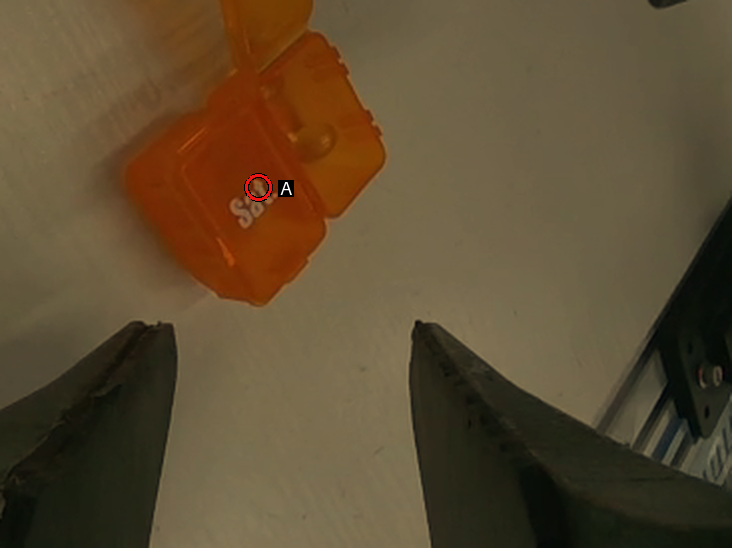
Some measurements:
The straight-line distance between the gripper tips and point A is 36 mm.
